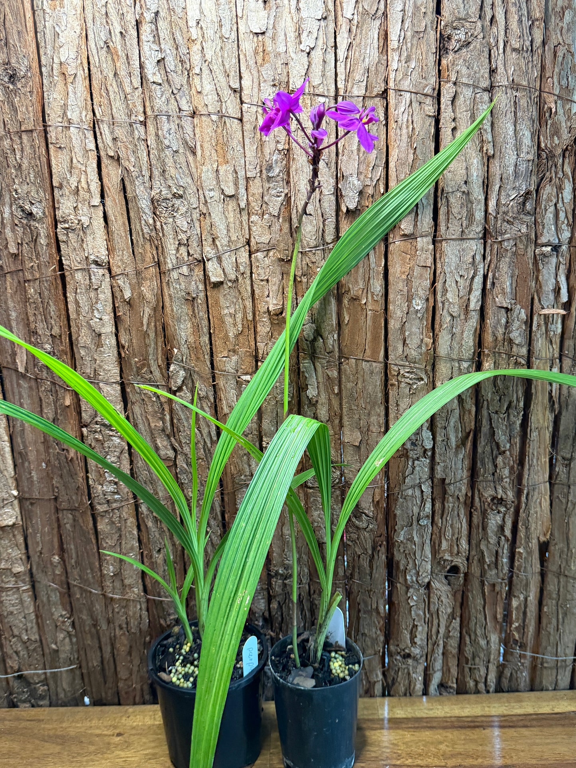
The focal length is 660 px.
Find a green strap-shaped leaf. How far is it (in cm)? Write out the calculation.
Location: (325, 282)
Edges: (199, 527), (488, 107)
Size in pixels = √((488 − 199)² + (527 − 107)²) = 510 px
Actual size ≈ 43.0 cm
Depth = focal length × actual size ÷ size in pixels = 660 × 43.0 ÷ 510 = 55.6 cm
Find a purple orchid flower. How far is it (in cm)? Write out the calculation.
Location: (281, 109)
Edges: (261, 131), (307, 77)
Size in pixels = √((307 − 261)² + (131 − 77)²) = 71 px
Actual size ≈ 5.2 cm
Depth = focal length × actual size ÷ size in pixels = 660 × 5.2 ÷ 71 = 48.3 cm
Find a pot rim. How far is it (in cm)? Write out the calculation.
Location: (193, 690)
Edges: (149, 672), (267, 657)
Size in pixels = √((267 − 149)² + (672 − 657)²) = 119 px
Actual size ≈ 10.2 cm
Depth = focal length × actual size ÷ size in pixels = 660 × 10.2 ÷ 119 = 56.6 cm
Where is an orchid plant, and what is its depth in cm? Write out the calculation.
Location: (315, 151)
Edges: (296, 662), (305, 82)
Size in pixels = √((305 − 296)² + (662 − 82)²) = 580 px
Actual size ≈ 43.7 cm
Depth = focal length × actual size ÷ size in pixels = 660 × 43.7 ÷ 580 = 49.7 cm
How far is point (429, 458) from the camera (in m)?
0.639
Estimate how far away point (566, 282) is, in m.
0.615
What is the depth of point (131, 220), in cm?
60.1
